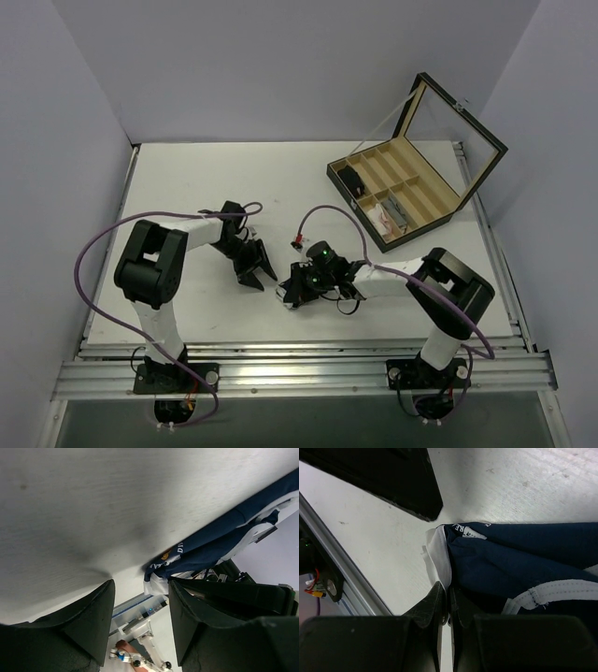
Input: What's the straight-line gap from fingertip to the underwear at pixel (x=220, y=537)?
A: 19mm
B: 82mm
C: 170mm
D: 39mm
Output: B: 82mm
